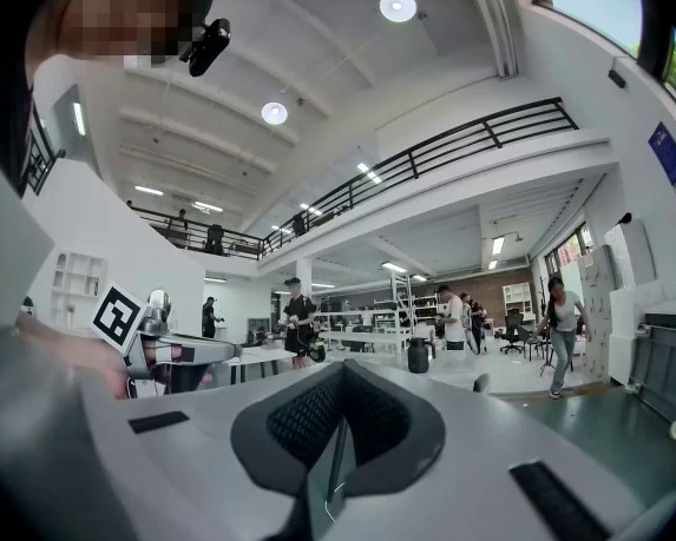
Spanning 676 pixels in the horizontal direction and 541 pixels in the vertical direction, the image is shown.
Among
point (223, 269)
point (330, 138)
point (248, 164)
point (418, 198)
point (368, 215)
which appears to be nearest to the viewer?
point (418, 198)

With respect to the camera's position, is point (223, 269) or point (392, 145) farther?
point (223, 269)

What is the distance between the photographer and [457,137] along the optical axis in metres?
2.016

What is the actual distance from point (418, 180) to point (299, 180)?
3789 mm

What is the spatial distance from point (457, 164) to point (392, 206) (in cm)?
102.6

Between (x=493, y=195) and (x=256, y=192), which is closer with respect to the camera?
(x=493, y=195)

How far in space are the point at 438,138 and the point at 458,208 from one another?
1.298m

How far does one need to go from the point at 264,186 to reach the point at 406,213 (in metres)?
5.973

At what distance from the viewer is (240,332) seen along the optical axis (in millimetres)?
5489

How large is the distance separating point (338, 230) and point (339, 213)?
0.650 m

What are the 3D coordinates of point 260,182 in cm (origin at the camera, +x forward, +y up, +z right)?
(611.1, 336.7, -297.6)

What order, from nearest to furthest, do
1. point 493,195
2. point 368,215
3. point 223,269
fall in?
point 493,195 → point 368,215 → point 223,269

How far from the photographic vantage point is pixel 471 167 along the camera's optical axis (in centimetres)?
160.6

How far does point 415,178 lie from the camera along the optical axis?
238.5 centimetres

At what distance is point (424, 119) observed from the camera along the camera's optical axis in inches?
97.48

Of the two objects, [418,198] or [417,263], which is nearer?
[418,198]

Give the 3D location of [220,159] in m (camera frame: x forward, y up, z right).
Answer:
(4.808, 3.705, -3.960)

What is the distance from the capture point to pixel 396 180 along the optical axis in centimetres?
269.8

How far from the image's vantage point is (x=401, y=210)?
90.55 inches

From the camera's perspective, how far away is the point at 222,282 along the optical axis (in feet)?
17.485

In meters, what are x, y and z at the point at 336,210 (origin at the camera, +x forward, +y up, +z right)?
(3.762, 1.312, -0.031)

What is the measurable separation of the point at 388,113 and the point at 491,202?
273.7 cm

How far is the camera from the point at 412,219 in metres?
2.281
